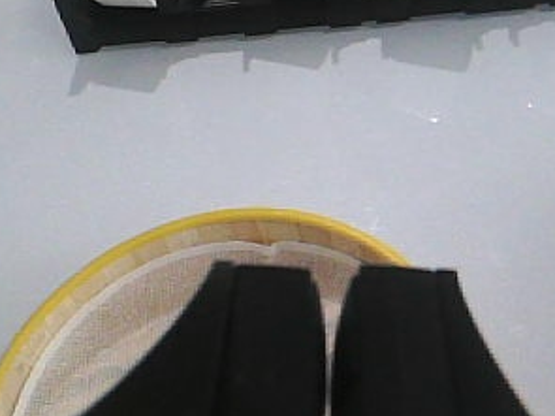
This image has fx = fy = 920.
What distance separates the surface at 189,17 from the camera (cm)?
About 64.3 cm.
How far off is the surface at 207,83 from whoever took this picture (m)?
About 0.626 m.
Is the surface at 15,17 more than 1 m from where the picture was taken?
Nope.
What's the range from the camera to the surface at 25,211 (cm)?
About 58.1 cm.
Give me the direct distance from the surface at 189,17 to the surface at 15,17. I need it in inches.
About 5.9 in.
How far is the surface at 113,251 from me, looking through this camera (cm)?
About 46.5 cm.
